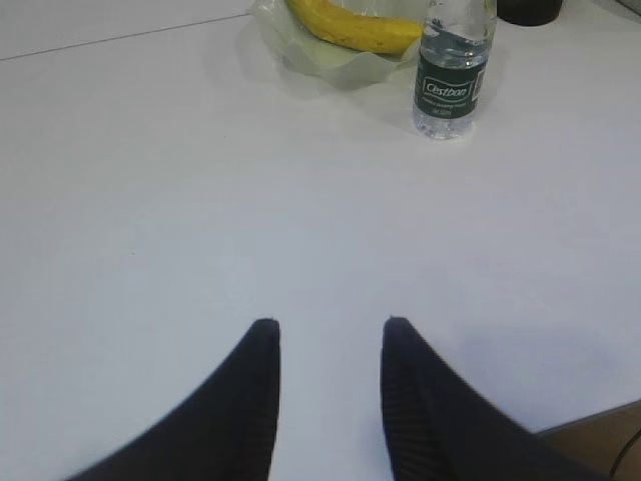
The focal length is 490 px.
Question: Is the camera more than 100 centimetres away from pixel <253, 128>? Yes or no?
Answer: no

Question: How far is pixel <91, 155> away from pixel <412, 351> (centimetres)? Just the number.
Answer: 48.0

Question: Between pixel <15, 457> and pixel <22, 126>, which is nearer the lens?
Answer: pixel <15, 457>

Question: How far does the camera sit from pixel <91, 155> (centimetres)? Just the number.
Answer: 49.9

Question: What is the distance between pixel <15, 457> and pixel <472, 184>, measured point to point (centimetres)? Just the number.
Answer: 40.1

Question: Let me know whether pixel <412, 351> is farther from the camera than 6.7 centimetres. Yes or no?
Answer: yes

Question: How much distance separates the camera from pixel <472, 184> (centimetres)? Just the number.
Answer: 44.3

